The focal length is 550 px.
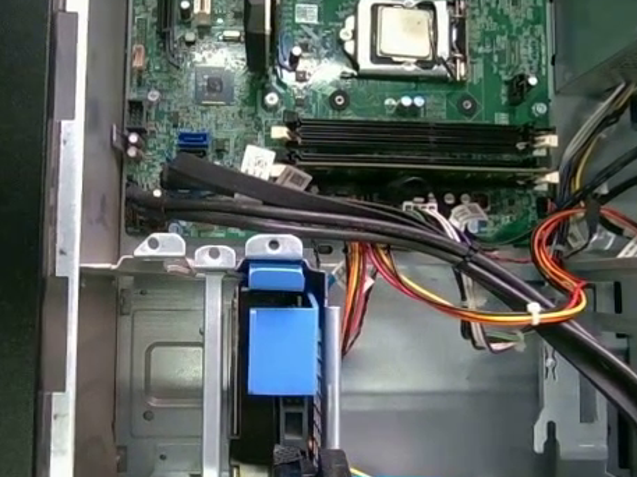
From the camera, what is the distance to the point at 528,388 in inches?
13.18

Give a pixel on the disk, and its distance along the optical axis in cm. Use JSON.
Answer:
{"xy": [282, 343], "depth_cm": 16.4}

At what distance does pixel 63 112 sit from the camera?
0.152 m

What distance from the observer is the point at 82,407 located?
231 mm

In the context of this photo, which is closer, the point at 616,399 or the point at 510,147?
the point at 616,399

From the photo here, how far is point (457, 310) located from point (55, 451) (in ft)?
0.545

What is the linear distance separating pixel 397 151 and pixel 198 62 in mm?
124

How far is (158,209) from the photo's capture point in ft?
0.857

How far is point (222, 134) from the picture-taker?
310 millimetres

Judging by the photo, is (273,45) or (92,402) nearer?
(92,402)

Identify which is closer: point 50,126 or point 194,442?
point 50,126

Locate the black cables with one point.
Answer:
(293, 209)

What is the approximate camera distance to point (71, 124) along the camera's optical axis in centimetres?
15.3

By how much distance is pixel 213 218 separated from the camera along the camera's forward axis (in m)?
0.242

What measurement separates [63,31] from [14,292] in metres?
0.075

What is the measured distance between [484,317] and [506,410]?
0.125 metres

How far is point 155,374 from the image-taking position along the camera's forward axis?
0.306 metres

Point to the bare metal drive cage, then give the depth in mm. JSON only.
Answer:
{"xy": [167, 327], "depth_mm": 309}

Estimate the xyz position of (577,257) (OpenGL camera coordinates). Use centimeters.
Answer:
(13.6, -1.0, -29.8)

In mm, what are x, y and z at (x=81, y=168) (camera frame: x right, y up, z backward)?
(-68, 20, -154)
